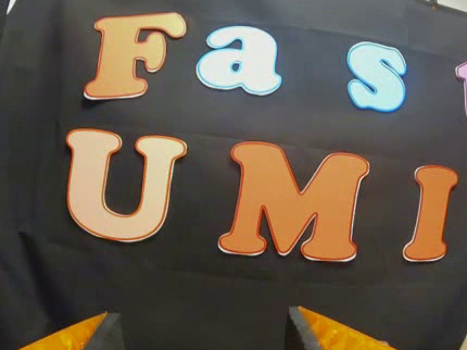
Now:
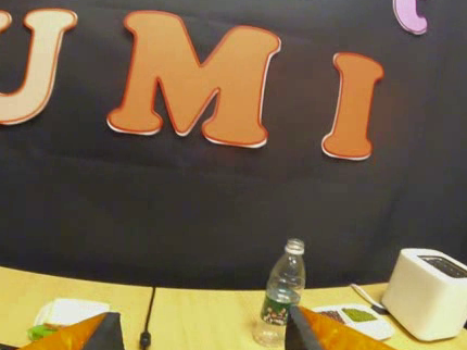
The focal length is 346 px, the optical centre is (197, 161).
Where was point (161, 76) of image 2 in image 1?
[265, 204]
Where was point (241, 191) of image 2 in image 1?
[333, 297]
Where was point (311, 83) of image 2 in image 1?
[395, 198]
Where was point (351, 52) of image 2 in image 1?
[430, 165]
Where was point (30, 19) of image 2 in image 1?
[141, 144]
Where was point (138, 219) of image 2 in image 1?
[243, 322]
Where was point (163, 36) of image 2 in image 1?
[266, 167]
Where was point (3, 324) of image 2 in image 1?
out of view
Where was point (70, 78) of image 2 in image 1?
[180, 201]
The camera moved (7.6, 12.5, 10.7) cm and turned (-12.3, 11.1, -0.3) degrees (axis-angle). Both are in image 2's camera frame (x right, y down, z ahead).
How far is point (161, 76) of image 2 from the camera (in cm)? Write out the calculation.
In image 1: (265, 204)
Lens distortion: too large to triangulate
Estimated depth ≈ 66.6 cm
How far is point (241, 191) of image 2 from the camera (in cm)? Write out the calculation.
In image 1: (333, 297)
Lens distortion: too large to triangulate
Estimated depth ≈ 71.1 cm
